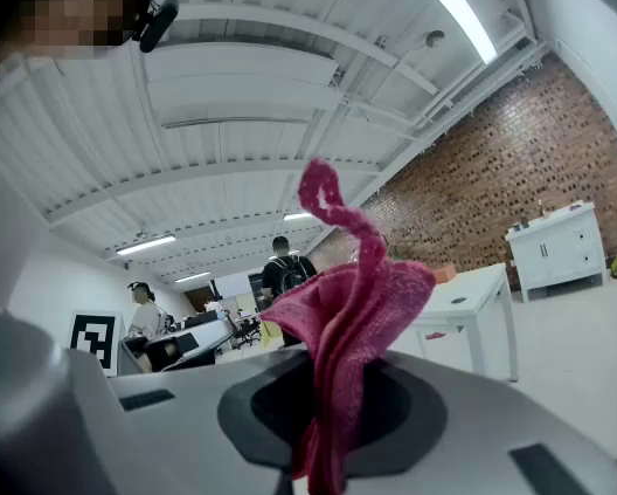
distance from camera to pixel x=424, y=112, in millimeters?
around 1684 mm
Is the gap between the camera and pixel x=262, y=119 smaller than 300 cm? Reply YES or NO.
YES
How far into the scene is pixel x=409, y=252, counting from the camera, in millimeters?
around 2907 mm
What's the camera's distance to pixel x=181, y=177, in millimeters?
around 1999 mm
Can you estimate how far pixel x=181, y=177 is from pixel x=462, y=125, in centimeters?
around 377.4 cm
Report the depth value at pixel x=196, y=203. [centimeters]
around 280.4 cm
